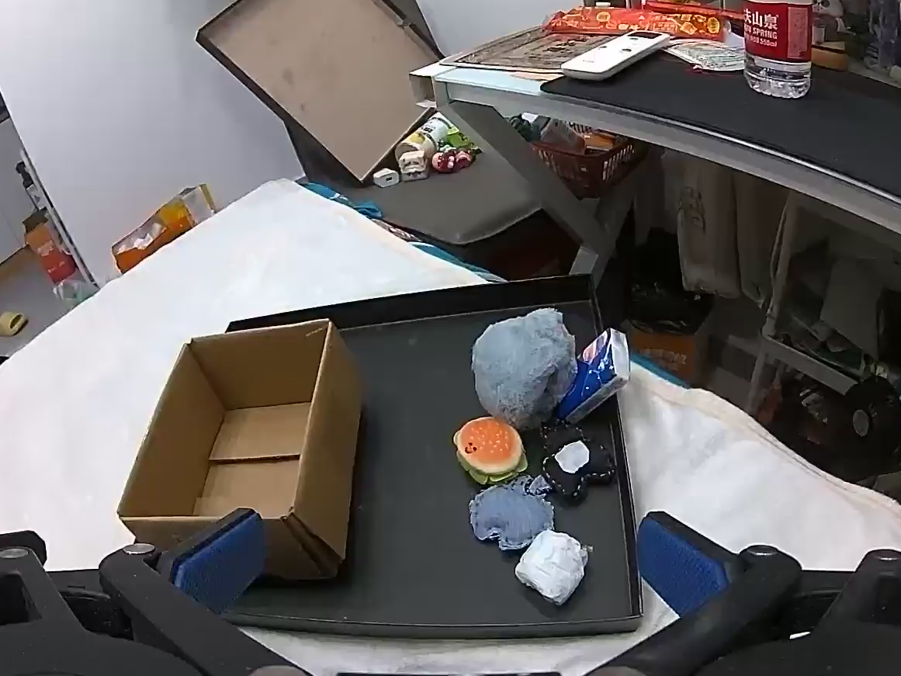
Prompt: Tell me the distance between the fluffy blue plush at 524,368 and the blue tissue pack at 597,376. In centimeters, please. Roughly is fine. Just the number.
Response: 6

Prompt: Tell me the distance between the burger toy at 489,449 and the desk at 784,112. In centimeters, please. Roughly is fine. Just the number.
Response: 36

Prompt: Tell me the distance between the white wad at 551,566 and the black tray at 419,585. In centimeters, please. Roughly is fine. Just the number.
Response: 10

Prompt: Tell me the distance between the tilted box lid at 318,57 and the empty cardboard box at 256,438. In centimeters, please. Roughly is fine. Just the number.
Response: 76

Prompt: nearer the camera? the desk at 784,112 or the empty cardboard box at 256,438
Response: desk

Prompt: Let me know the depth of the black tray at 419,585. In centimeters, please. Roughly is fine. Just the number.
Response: 41

